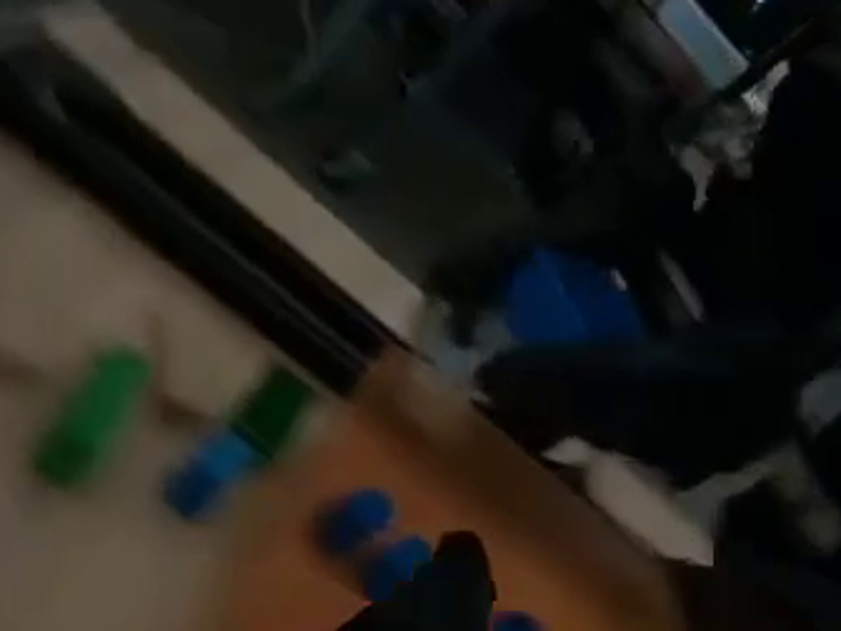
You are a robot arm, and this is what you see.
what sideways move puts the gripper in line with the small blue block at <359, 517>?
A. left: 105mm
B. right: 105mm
A
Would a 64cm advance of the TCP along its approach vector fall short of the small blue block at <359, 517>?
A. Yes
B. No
B
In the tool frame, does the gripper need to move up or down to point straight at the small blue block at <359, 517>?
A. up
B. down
B
